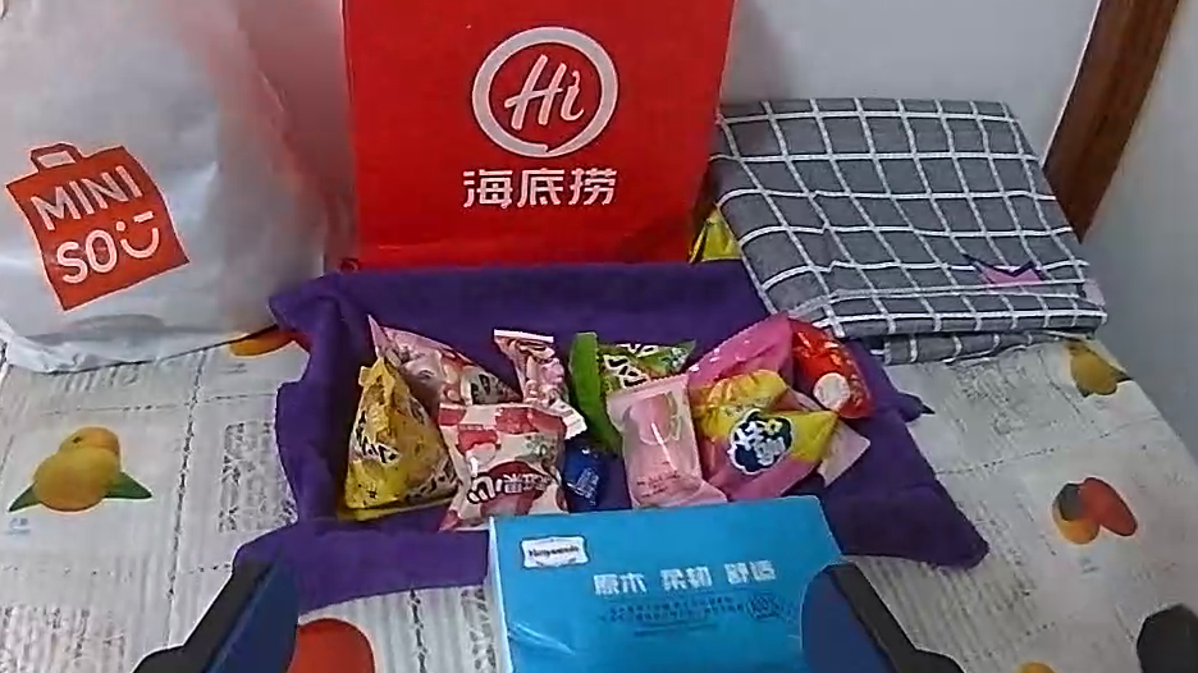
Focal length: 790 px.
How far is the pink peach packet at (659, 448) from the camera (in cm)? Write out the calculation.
Real span ~ 3.8 cm
Edges: (623, 459), (697, 438)
Apparent span = sqrt((697 - 623)**2 + (459 - 438)**2) = 77 px
Depth = focal length * real span / apparent span = 790 * 3.8 / 77 = 39.0 cm
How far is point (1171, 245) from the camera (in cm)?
57.7
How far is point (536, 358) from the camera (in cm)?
45.0
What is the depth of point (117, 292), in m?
0.41
